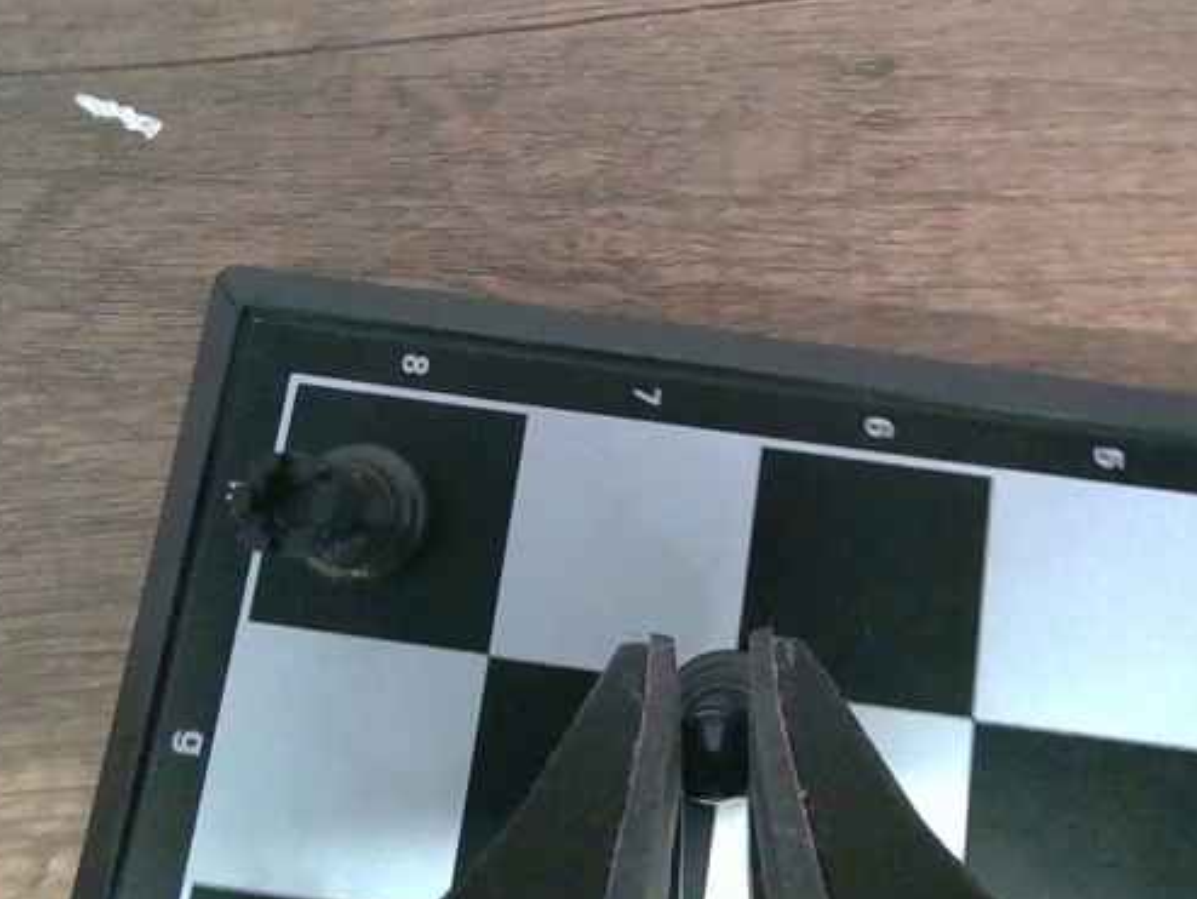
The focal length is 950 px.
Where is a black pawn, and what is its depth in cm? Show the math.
Position in the image: (713, 682)
Endpoints: (714, 653), (714, 803)
Apparent size = 803 - 653 = 150 px
Real size ≈ 1.5 cm
Depth = focal length · real size / apparent size = 950 · 1.5 / 150 = 9.5 cm
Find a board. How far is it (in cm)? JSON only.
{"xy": [1144, 636], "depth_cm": 12.5}
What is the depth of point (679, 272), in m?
0.149
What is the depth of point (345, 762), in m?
0.119
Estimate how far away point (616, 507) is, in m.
0.126
